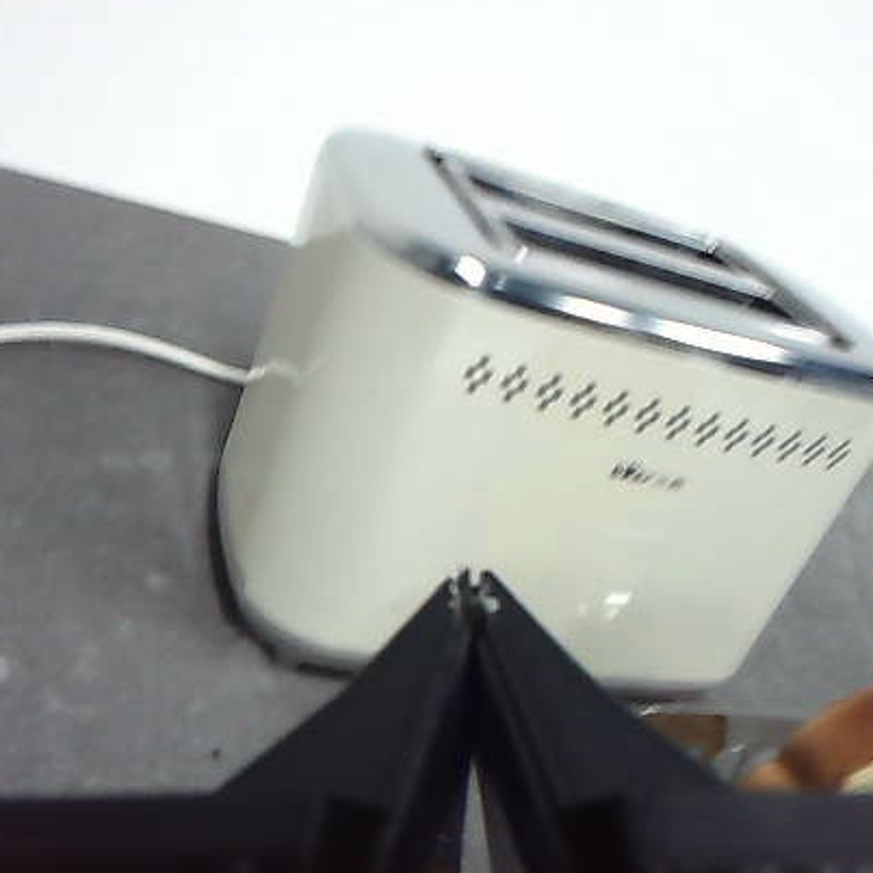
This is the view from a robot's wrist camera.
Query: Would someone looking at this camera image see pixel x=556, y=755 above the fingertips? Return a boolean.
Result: false
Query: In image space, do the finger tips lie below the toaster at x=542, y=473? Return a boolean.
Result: true
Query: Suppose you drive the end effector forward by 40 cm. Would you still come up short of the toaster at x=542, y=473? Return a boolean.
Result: false
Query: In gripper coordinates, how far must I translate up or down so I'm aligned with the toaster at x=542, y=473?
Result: down by 7.1 cm
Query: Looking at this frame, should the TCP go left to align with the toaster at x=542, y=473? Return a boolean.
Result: false
